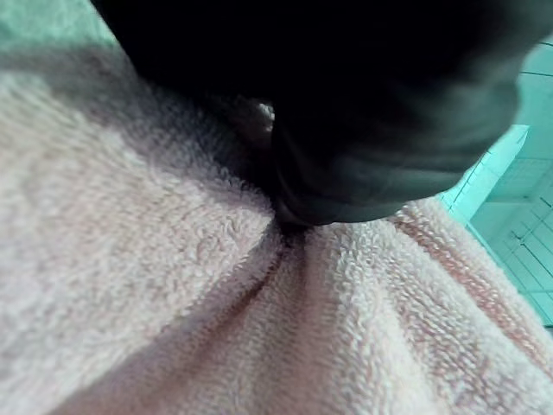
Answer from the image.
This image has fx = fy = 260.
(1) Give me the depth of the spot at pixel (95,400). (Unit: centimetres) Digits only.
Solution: 7.5
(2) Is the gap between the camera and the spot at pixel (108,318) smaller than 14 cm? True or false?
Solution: True
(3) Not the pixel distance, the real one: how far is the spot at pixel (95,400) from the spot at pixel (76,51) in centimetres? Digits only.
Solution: 10.7
